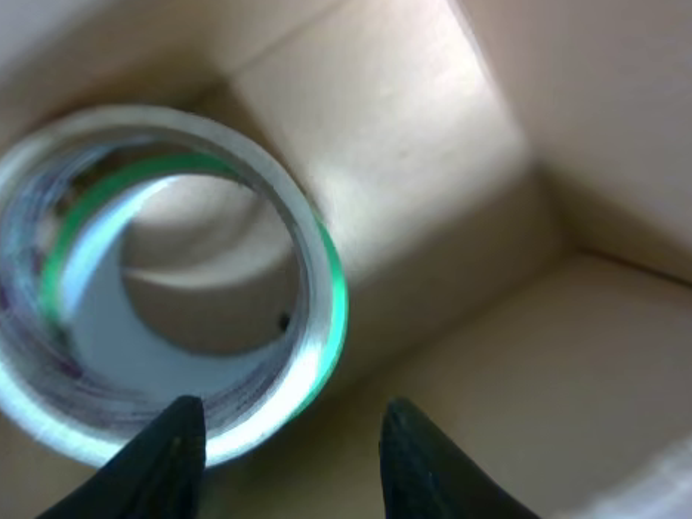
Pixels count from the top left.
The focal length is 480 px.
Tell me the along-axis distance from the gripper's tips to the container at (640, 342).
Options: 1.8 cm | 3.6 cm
3.6 cm
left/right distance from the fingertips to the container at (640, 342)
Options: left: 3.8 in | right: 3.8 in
right: 3.8 in
